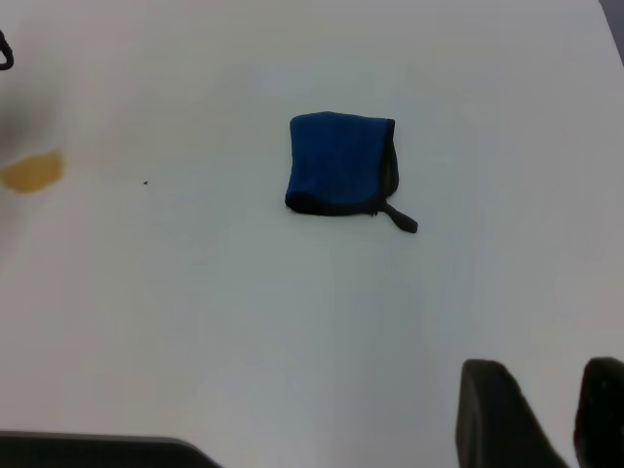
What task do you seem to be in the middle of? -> Possibly picking up or folding a cloth
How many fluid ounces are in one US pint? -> 16 fluid ounces
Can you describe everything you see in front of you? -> I see a mostly bare white surface with a dark blue, cloth-like item with black edging lying on it. There is a blurry yellow-brown patch and a small dark speck toward the left, and part of a black object at the upper left edge. Dark gripper fingers show at the lower right, and another dark shape runs along the lower left edge.
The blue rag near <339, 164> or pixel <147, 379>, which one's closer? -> Pixel <147, 379> is closer.
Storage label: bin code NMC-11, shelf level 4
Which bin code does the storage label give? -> NMC-11
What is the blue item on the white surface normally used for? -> Probably wiping or cleaning things
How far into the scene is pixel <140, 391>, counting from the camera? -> That's 47.8 cm.
